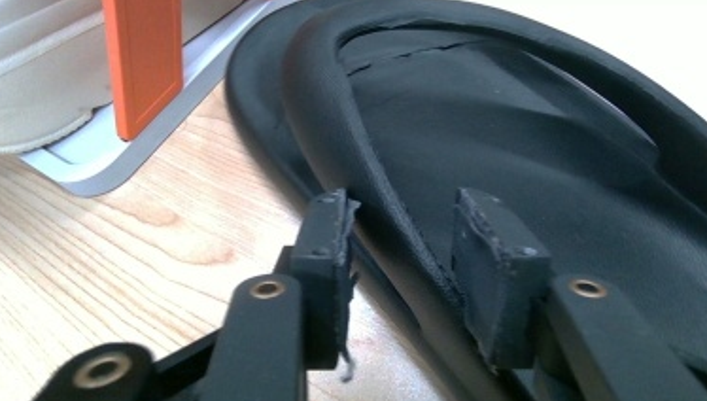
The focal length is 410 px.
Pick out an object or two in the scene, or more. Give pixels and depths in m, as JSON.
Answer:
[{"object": "black sandal", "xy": [558, 156], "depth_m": 0.163}]

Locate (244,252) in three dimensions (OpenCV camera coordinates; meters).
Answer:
(-0.043, 0.021, 0.166)

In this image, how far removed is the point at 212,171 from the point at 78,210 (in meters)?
0.065

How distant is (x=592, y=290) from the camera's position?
68mm

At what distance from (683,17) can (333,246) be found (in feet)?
0.705

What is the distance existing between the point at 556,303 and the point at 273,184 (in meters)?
0.135

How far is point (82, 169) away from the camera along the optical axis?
0.188m

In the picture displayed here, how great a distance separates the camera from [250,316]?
6.4 cm

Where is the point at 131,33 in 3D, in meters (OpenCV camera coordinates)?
(-0.090, -0.068, 0.170)

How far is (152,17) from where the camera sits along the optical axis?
0.573ft

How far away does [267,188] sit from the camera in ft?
0.590

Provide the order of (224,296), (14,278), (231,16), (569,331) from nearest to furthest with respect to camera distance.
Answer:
(569,331) < (224,296) < (14,278) < (231,16)

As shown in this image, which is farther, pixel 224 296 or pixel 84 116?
pixel 84 116

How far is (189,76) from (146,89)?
0.027 meters

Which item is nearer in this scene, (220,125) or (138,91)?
(138,91)

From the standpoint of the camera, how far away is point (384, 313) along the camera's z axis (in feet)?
0.470

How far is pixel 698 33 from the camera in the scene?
0.591ft

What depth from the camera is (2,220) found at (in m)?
0.199
